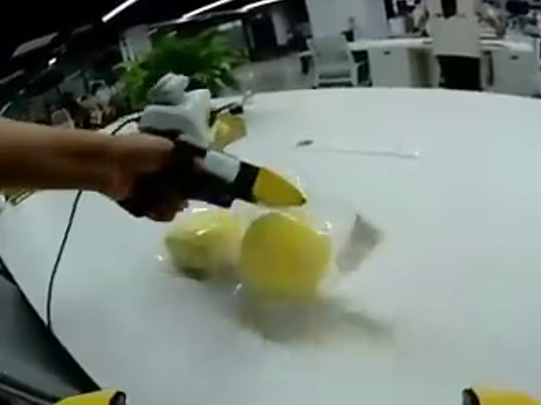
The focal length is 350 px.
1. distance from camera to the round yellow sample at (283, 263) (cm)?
32.0 cm
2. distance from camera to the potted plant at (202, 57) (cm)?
84.9 cm
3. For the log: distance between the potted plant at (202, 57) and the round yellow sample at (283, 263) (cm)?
79.2 cm
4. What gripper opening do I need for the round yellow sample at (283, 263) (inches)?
3.3 in
